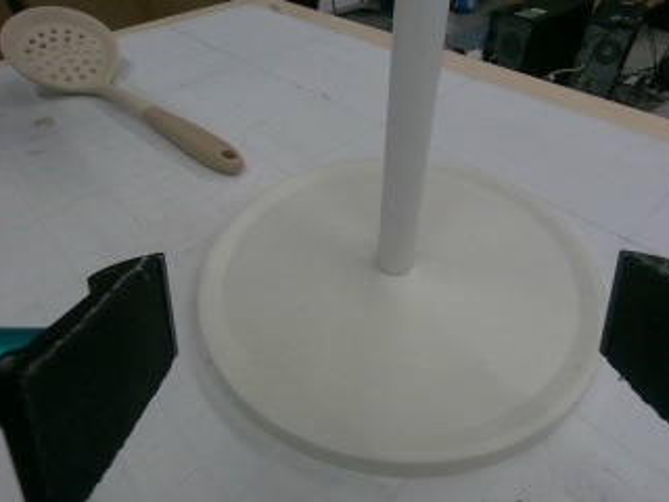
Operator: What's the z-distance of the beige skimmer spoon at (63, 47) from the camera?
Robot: 17.7in.
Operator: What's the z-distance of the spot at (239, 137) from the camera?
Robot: 14.7in.
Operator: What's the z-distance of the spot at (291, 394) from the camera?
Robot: 7.4in.
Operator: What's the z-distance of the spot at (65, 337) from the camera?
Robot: 2.4in.
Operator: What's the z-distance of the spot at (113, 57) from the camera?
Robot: 18.2in.
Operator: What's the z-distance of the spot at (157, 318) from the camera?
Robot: 3.5in.
